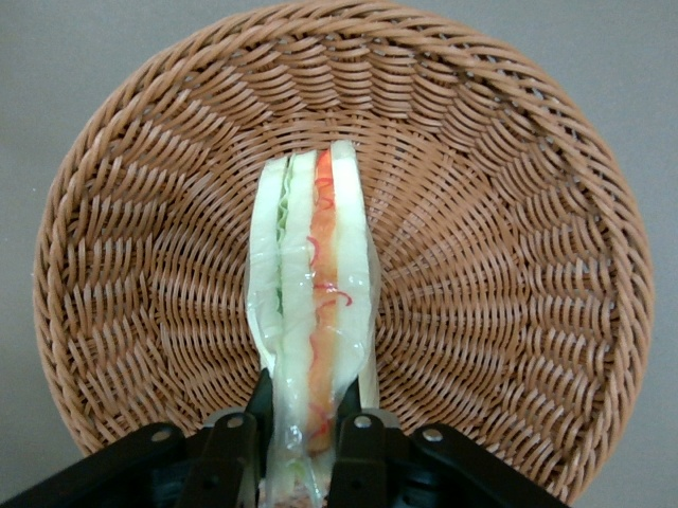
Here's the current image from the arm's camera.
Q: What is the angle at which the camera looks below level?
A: 81 deg
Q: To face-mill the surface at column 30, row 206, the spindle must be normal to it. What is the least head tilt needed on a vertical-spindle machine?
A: 0 deg
